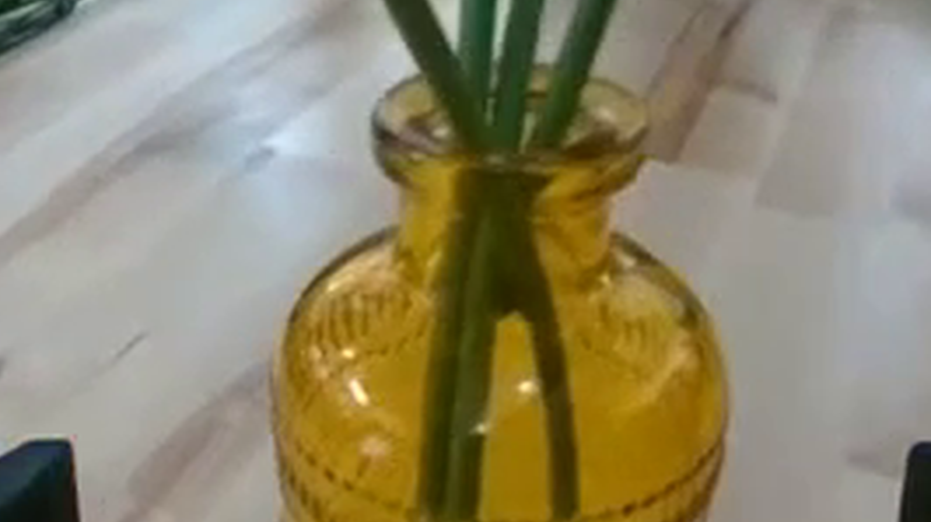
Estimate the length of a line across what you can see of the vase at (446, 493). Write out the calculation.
Real size: about 5.5 cm
Endpoints: (285, 493), (708, 493)
Apparent size = 708 - 285 = 423 px
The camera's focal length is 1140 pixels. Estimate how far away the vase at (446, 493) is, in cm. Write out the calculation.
Depth = focal length * real size / apparent size = 1140 * 5.5 / 423 = 14.8 cm
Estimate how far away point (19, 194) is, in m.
0.394
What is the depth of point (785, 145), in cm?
41.5
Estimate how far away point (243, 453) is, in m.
0.277
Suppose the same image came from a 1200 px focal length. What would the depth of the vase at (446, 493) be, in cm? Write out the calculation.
Depth = focal length * real size / apparent size = 1200 * 5.5 / 423 = 15.6 cm
